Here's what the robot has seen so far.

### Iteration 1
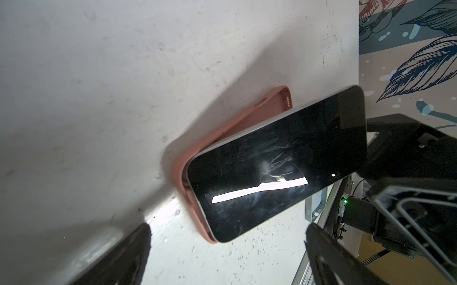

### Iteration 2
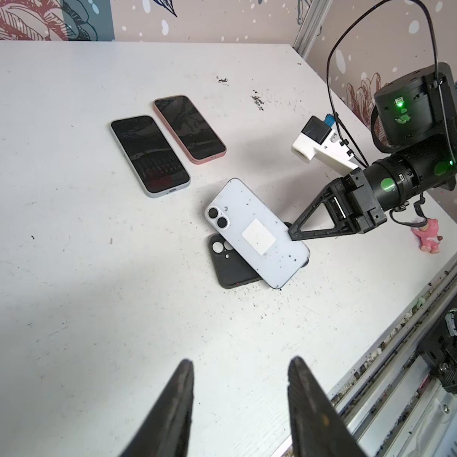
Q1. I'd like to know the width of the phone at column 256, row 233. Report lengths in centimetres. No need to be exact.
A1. 7 cm

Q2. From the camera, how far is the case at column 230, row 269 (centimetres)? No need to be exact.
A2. 36 cm

